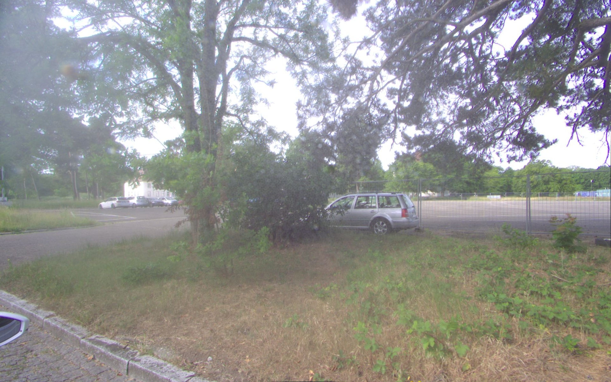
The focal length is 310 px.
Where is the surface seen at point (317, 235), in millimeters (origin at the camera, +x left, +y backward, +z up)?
(-326, -8722, -1035)

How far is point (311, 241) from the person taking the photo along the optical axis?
834 centimetres

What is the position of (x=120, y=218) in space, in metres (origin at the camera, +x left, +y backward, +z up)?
(12.38, -20.80, -1.37)

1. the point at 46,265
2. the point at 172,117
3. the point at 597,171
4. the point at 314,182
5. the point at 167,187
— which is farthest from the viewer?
the point at 597,171

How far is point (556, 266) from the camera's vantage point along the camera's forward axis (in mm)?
5162

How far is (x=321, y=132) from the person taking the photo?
763 centimetres

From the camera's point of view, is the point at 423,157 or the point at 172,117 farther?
the point at 423,157

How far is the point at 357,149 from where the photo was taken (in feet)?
26.6

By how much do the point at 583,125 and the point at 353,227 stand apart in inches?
318

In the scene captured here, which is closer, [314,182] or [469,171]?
[314,182]

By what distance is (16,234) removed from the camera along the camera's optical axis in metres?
12.9

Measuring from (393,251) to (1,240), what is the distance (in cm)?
1313

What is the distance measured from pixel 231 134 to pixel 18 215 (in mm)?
12792

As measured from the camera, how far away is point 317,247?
7703 millimetres

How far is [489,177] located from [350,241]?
19.5 feet

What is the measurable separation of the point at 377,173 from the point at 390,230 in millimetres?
2003

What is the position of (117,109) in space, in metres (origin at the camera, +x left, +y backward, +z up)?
(2.63, -4.36, 1.17)

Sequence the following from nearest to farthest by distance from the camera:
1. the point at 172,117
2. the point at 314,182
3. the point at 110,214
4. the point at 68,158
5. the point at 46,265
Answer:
1. the point at 172,117
2. the point at 46,265
3. the point at 314,182
4. the point at 110,214
5. the point at 68,158

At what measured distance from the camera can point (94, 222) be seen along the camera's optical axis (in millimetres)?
17016

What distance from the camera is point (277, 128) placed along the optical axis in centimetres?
1122

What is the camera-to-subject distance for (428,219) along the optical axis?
59.1 ft

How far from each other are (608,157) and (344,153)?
8164 mm

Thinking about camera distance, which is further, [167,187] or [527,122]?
[527,122]
